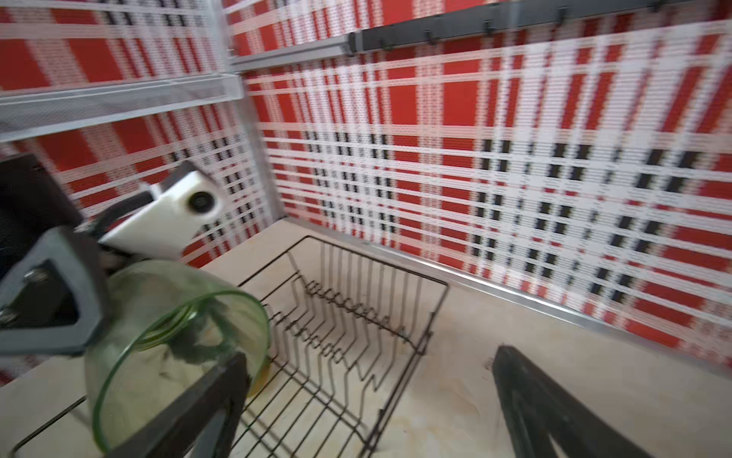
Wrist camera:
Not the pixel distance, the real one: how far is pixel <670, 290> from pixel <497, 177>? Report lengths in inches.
12.3 in
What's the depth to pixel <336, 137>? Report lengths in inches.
26.4 in
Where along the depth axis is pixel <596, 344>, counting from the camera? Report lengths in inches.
16.7 in
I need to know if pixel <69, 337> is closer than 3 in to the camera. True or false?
false
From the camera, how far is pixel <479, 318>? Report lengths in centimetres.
48.9 cm
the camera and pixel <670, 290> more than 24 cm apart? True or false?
true
